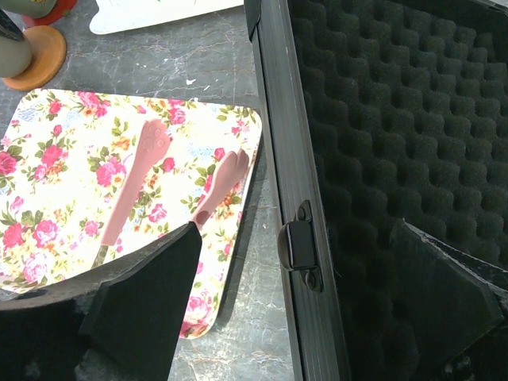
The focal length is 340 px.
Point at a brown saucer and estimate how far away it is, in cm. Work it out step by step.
Position in the image: (44, 37)
Opposite edges: (23, 91), (52, 28)
Apparent size = sqrt((52 - 23)^2 + (91 - 28)^2) = 69 px
Physical size ≈ 8.8 cm
Distance = focal length * physical size / apparent size = 340 * 8.8 / 69 = 43.4 cm
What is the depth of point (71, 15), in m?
0.434
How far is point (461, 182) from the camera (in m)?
0.201
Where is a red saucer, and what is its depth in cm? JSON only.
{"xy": [59, 15], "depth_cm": 43.7}
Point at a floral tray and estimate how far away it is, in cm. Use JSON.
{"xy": [66, 155], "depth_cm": 37.1}
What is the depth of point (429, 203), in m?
0.186
